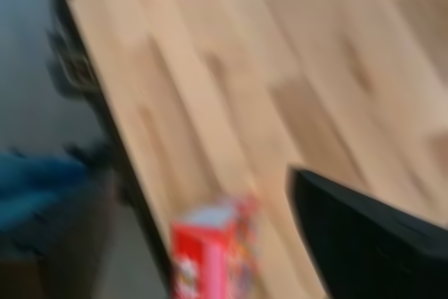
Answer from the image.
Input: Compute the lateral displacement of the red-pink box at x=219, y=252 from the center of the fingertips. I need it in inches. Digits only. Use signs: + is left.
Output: -0.8
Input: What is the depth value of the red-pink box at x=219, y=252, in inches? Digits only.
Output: 9.4
